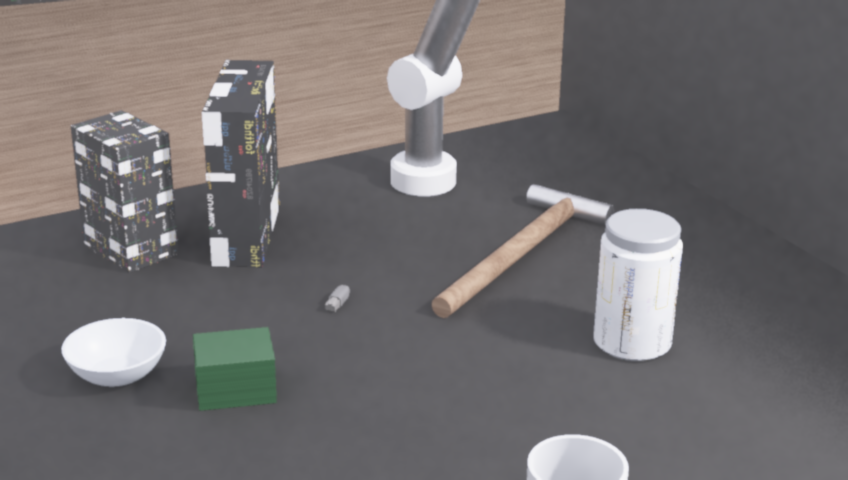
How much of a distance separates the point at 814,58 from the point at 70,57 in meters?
2.902

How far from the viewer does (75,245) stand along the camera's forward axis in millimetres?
1661

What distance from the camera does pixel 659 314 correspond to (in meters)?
1.417

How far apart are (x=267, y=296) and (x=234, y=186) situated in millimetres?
131

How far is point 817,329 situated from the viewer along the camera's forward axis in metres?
1.507

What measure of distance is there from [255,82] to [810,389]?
707mm

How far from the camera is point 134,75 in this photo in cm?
393.4

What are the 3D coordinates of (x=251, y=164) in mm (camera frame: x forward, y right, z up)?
(1557, -194, 85)

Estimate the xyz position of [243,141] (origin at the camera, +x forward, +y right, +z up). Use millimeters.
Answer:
(1544, -201, 110)

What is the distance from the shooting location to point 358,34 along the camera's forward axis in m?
4.280

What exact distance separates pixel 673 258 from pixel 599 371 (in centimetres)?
14.0

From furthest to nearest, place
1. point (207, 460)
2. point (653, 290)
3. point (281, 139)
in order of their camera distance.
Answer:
1. point (281, 139)
2. point (653, 290)
3. point (207, 460)

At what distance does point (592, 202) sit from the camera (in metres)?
1.725

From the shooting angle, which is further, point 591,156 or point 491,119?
point 491,119

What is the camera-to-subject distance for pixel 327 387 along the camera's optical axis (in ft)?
4.569

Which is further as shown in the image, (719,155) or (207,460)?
(719,155)

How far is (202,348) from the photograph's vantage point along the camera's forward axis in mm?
1357
